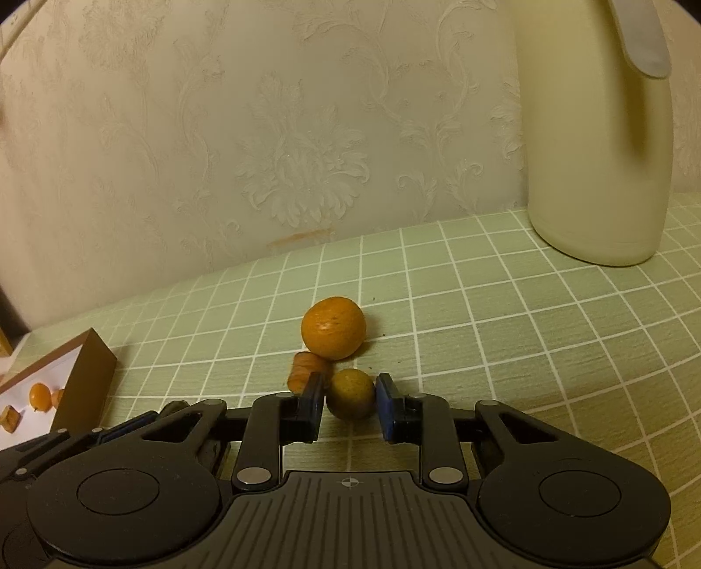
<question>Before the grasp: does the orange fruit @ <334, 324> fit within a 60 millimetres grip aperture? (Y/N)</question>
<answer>Y</answer>
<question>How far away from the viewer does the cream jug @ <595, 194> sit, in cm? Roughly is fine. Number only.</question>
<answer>16</answer>
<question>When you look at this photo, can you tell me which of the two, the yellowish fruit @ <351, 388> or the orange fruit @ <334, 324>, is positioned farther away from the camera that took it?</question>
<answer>orange fruit</answer>
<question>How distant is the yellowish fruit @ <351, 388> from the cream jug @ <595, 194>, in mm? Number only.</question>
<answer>196</answer>
